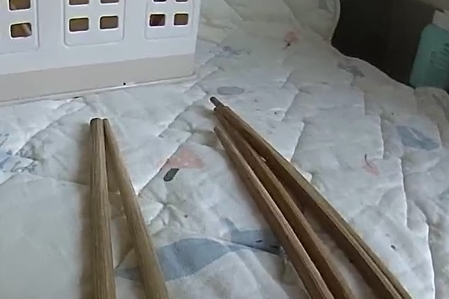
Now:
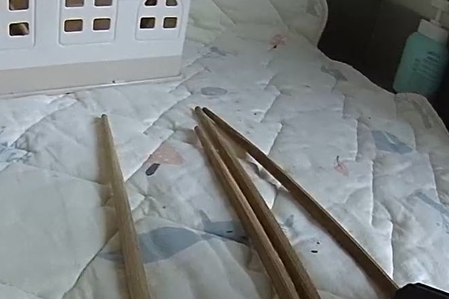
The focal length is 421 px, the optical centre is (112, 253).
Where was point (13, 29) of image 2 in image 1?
[15, 30]
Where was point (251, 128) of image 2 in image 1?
[272, 128]
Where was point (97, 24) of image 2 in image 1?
[103, 23]
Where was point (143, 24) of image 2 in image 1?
[153, 22]
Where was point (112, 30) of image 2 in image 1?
[120, 28]
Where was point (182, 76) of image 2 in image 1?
[196, 76]
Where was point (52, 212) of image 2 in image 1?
[61, 226]
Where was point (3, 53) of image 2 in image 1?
[6, 56]
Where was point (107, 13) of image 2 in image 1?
[114, 10]
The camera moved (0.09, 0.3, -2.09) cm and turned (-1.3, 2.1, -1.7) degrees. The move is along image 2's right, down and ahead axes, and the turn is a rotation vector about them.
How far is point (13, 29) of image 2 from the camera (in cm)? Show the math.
Same point in image 1: (15, 30)
Lens distortion: too large to triangulate
Depth by eye ≈ 26.1 cm
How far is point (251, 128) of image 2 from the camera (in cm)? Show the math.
Same point in image 1: (272, 128)
Lens distortion: too large to triangulate
Depth by eye ≈ 28.3 cm
